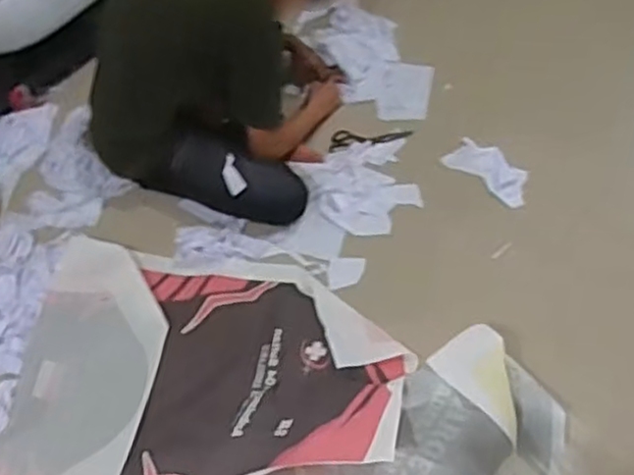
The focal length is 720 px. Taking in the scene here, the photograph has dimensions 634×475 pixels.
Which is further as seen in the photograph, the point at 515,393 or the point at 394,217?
the point at 394,217

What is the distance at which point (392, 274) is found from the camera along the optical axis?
1.710 m

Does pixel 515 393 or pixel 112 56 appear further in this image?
pixel 112 56

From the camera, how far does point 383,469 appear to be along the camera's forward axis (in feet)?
4.310

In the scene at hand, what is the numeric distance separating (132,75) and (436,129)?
769 mm

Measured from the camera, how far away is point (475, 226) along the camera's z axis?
1.709m

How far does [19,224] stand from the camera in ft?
5.939

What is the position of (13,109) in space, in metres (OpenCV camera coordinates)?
(-0.828, -0.347, 2.029)

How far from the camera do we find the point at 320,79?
1.965 meters

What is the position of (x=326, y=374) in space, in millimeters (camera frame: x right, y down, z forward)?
(20, 288, 1504)

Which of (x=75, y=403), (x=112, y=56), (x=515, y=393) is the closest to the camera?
(x=515, y=393)

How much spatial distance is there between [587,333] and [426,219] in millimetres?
456

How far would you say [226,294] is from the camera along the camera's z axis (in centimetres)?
165.4

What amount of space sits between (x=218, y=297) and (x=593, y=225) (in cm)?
86.3

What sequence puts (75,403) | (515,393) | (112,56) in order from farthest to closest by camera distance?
(112,56) > (75,403) > (515,393)

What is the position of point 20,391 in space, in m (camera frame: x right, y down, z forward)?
(-0.621, 0.322, 1.519)

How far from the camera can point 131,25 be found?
1.684m

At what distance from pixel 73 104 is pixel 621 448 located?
164.2 centimetres

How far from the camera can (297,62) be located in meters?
1.934

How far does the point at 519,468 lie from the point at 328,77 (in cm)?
114.4

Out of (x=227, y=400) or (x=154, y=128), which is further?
(x=154, y=128)

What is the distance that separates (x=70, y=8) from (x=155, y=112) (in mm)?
558

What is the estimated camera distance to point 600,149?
5.696 feet
